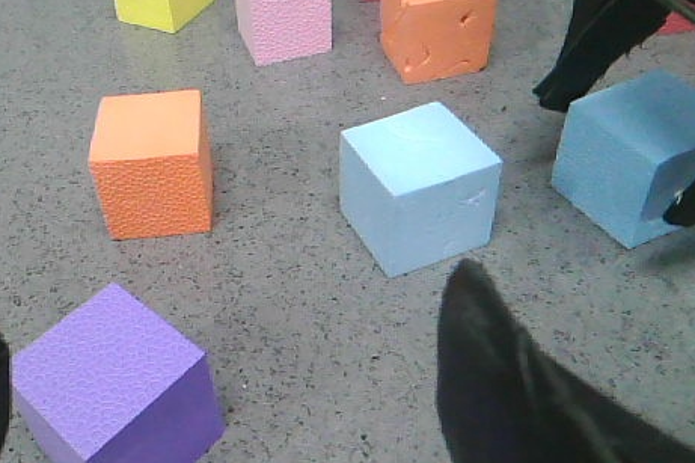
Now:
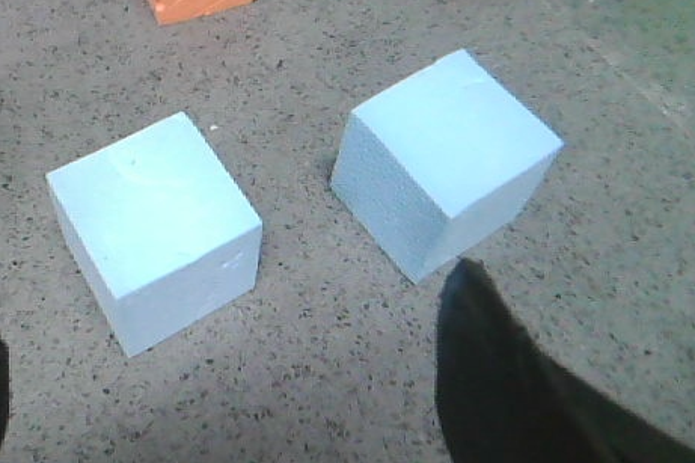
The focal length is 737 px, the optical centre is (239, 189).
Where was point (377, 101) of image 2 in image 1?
[593, 96]
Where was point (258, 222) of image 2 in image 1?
[499, 160]
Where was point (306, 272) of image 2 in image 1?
[532, 236]
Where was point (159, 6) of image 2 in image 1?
[407, 68]
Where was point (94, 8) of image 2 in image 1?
[355, 74]
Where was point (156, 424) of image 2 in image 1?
[412, 319]
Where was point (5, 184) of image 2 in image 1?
[293, 173]
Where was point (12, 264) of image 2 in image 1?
[300, 219]
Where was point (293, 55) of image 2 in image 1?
[514, 103]
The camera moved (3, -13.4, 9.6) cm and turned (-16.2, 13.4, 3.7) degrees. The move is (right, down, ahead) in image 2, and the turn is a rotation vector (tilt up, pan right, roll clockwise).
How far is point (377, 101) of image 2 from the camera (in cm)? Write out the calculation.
Same point in image 1: (593, 96)
Lens distortion: small
Corrected for the turn = (593, 96) rotated by (16.2, -13.4, -3.7) degrees = (404, -131)
Parallax in y = -131 - 101 = -232 px
Pixels from centre = -131 - 189 = -320 px
Depth = (focal length * move down - pixels from centre * move ahead) / parallax = (737 * (-13.4) - (-320) * 9.6) / (-232) = (-9875.8 - (-3072)) / (-232) = -6803.8 / (-232) = 29.3 cm
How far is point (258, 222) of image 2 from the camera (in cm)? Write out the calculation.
Same point in image 1: (499, 160)
Lens distortion: small
Corrected for the turn = (499, 160) rotated by (16.2, -13.4, -3.7) degrees = (316, -62)
Parallax in y = -62 - 222 = -284 px
Pixels from centre = -62 - 189 = -251 px
Depth = (focal length * move down - pixels from centre * move ahead) / parallax = (737 * (-13.4) - (-251) * 9.6) / (-284) = (-9875.8 - (-2409.6)) / (-284) = -7466.2 / (-284) = 26.3 cm
